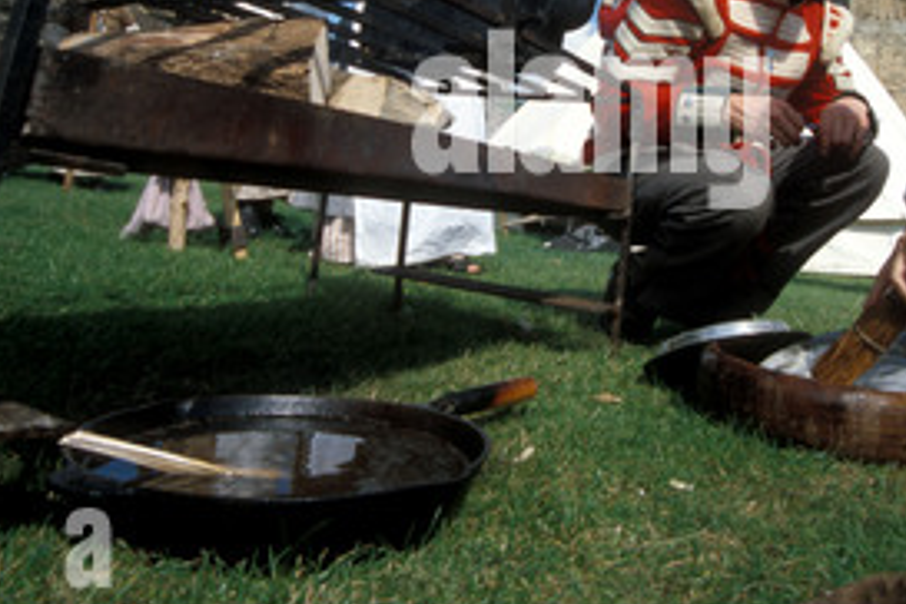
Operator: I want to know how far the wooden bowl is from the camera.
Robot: Estimated at 111.7 cm.
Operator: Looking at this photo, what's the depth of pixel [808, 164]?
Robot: Looks like 183.8 cm.
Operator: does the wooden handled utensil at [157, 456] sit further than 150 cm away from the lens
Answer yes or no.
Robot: No
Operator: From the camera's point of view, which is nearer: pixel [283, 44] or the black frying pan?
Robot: The black frying pan is nearer.
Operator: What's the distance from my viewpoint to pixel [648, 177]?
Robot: Depth: 176.7 cm.
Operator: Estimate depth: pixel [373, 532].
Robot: Close to 83.1 cm.
